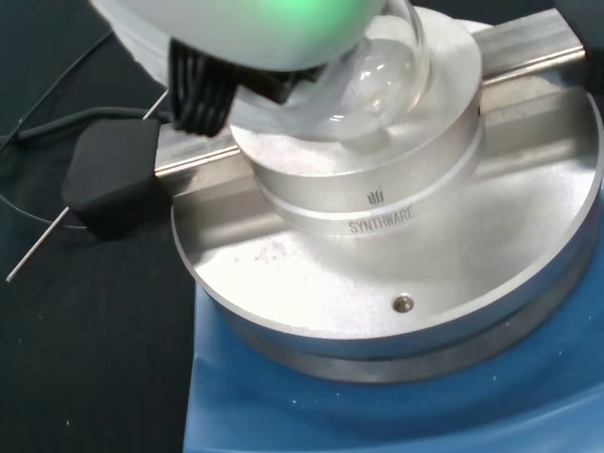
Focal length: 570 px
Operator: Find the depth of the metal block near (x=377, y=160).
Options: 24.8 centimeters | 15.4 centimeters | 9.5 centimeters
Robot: 15.4 centimeters
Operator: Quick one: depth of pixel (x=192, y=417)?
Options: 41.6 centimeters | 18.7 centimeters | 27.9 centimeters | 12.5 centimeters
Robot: 18.7 centimeters
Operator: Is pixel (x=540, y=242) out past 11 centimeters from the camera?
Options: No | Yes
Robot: Yes
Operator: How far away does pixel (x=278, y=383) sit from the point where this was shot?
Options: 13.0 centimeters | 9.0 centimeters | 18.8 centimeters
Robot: 18.8 centimeters
